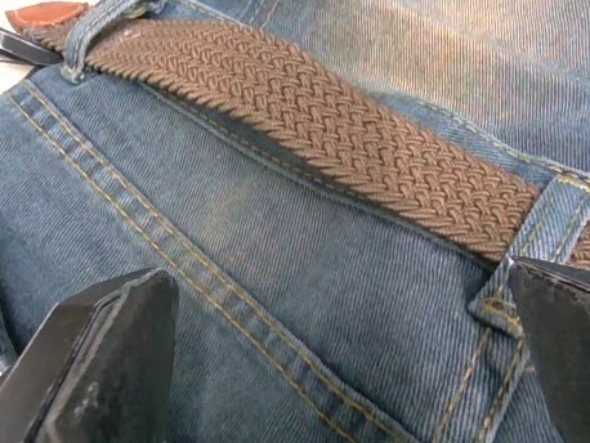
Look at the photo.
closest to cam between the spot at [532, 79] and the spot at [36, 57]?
The spot at [532, 79].
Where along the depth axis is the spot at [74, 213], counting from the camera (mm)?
Around 130mm.
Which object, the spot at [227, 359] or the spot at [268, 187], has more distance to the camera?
The spot at [268, 187].
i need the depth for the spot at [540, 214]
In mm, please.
Around 115mm.
